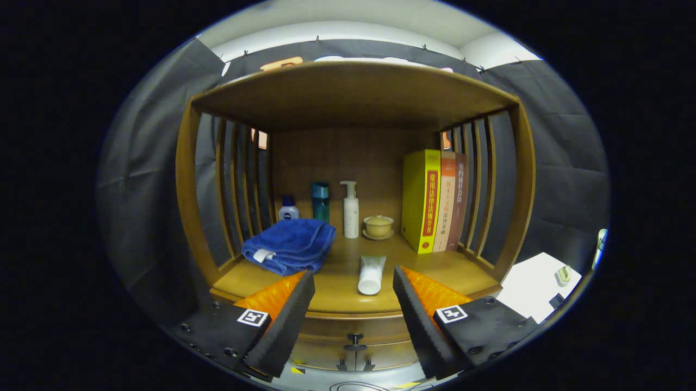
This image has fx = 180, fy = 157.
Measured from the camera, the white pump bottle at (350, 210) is 48.7 centimeters away.
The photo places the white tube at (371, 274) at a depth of 26.2 centimeters.
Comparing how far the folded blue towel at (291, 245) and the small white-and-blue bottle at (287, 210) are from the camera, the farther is the small white-and-blue bottle.
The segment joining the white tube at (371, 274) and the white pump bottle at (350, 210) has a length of 25.1 centimeters.
